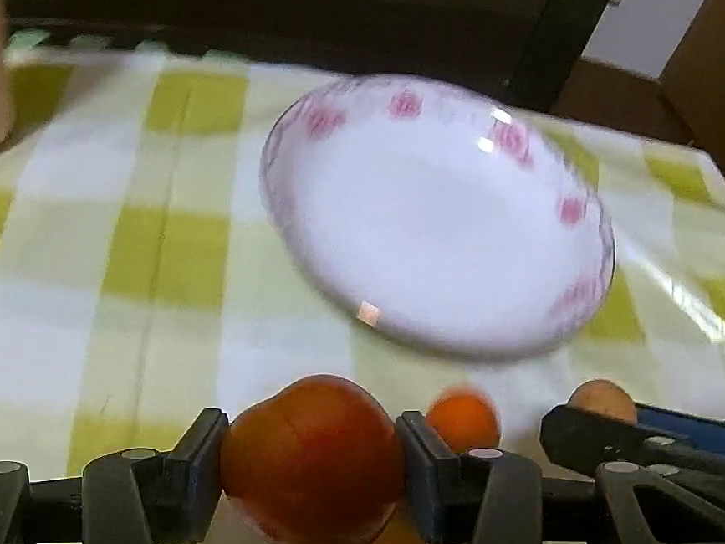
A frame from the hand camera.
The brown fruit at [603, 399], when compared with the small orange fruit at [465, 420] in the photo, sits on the right.
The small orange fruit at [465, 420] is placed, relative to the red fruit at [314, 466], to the right in this shot.
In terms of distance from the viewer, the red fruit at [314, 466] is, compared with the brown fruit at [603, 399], closer.
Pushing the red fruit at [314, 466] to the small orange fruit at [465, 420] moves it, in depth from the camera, farther
